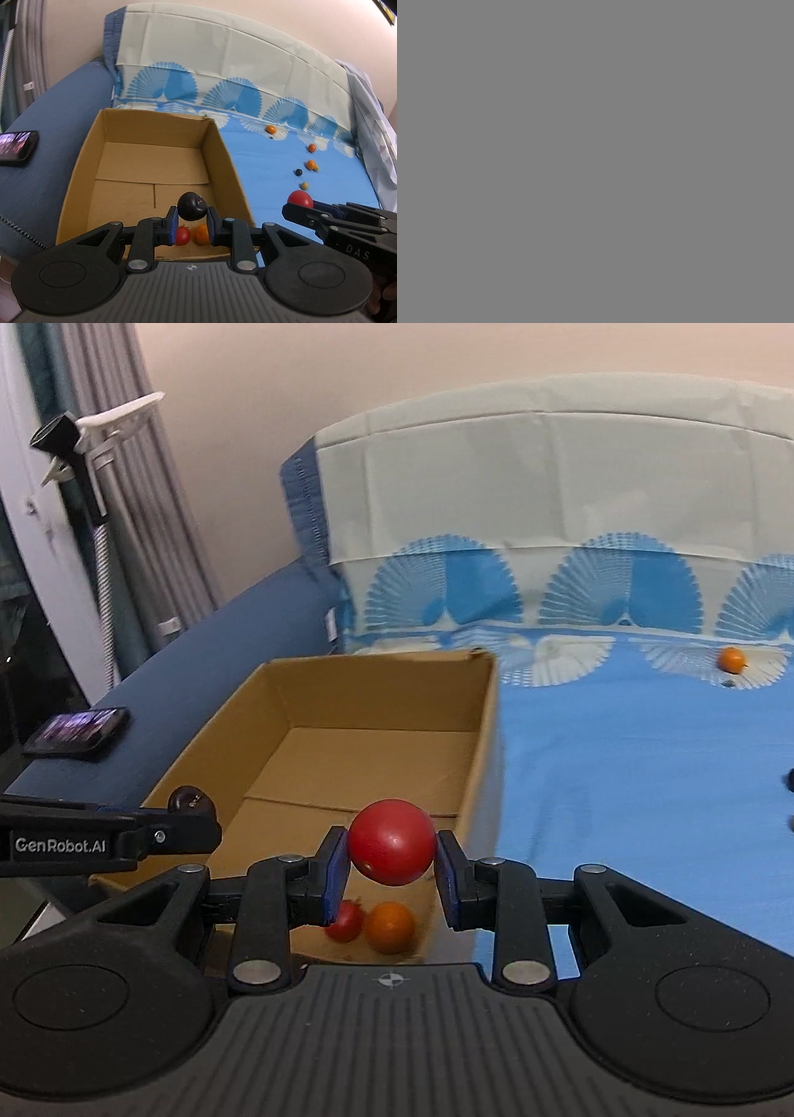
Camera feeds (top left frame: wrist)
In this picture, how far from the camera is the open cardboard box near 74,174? 25.2 centimetres
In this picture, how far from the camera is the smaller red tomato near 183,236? 30.9 centimetres
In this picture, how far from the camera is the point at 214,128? 44.9 centimetres
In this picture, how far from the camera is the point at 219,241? 10.0 centimetres
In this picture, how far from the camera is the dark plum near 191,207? 14.6 centimetres
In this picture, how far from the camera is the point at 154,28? 52.5 centimetres
